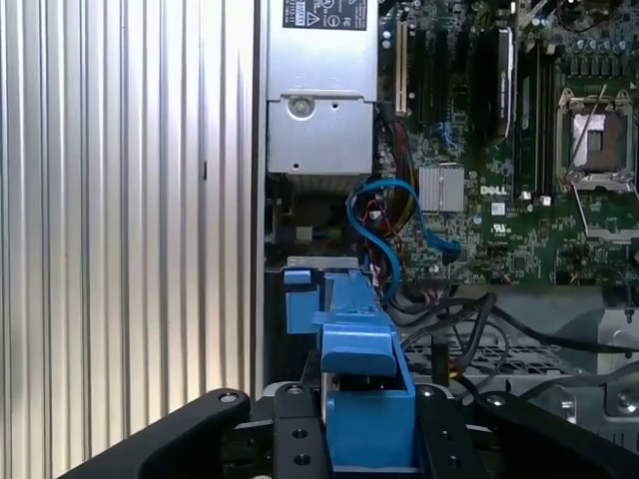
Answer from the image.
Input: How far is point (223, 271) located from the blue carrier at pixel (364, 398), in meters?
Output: 0.31
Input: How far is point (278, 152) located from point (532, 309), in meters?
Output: 0.32
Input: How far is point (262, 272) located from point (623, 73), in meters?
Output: 0.41
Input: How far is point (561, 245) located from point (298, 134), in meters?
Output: 0.31
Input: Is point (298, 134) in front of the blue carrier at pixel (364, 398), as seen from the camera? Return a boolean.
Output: False
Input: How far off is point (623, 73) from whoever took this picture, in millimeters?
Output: 384
